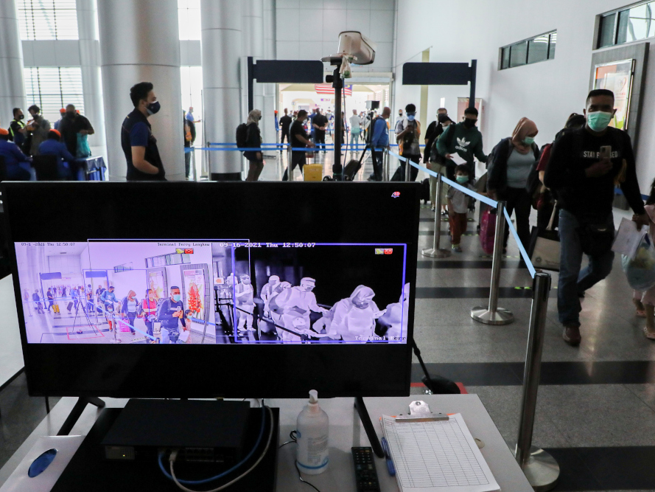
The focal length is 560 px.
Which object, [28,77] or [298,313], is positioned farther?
[28,77]

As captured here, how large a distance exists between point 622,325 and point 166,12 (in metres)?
6.22

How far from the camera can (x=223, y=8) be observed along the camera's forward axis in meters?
12.1

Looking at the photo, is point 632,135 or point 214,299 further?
point 632,135

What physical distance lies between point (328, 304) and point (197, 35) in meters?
23.7

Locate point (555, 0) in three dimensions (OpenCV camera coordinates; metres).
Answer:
(3.54, -3.81, 8.60)

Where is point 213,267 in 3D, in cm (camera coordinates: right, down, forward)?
(-28, 5, 136)

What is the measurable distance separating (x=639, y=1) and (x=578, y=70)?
1570mm

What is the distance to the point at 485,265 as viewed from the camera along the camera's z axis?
6.25 metres

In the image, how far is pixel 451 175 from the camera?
7.52 metres

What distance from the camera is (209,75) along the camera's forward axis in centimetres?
1253

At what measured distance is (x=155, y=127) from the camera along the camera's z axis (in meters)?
7.27

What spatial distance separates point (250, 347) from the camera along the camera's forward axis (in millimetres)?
1431

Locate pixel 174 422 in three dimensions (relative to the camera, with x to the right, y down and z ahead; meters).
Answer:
(-0.38, 0.43, 1.37)

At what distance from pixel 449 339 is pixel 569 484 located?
5.71ft

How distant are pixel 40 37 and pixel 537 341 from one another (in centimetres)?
2589

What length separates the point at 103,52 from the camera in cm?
704

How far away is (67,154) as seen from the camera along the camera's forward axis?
30.8 ft

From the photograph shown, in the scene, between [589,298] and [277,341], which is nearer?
[277,341]

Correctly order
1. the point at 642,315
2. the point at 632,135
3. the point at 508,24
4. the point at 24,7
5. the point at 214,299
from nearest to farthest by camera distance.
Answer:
the point at 214,299 → the point at 642,315 → the point at 632,135 → the point at 508,24 → the point at 24,7

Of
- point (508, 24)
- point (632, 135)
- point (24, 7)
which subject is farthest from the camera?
point (24, 7)

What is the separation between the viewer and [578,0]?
792cm

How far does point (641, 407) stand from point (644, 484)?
2.66 ft
